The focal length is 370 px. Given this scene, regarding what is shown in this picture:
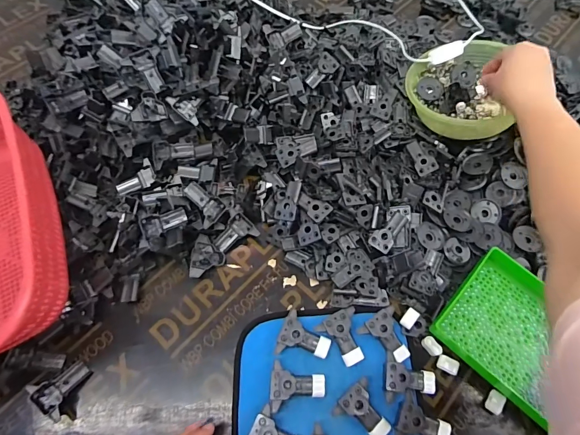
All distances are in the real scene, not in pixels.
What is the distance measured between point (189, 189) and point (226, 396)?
0.273m

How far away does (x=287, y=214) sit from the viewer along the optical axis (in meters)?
0.525

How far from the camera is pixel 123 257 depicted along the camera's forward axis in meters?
0.518

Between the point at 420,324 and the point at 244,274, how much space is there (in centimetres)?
24.7

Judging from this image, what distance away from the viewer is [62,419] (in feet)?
1.441

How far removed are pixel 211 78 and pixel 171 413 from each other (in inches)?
18.17

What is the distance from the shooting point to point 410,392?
1.420 feet

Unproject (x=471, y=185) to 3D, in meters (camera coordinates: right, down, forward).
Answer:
(0.276, -0.049, 0.545)

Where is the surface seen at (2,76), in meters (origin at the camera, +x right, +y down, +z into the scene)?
(-0.491, -0.242, 0.679)

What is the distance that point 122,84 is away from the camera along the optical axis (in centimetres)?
56.8

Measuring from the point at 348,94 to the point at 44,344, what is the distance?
55.8cm

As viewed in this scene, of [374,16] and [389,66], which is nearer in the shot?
[389,66]

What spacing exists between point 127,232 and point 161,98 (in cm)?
21.4

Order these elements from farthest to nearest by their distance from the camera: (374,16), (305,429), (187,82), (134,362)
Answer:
(374,16) > (187,82) > (134,362) > (305,429)

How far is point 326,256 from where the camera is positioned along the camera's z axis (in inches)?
20.23

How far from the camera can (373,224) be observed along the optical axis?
519 millimetres

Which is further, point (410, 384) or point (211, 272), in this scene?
point (211, 272)

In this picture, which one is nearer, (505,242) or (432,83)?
(505,242)

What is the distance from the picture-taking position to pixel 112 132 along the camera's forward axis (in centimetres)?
56.8

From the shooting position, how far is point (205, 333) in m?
0.485

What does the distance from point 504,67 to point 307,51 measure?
313 mm

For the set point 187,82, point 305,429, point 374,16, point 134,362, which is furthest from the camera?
point 374,16

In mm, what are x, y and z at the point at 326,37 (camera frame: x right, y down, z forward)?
(65, -310, 639)
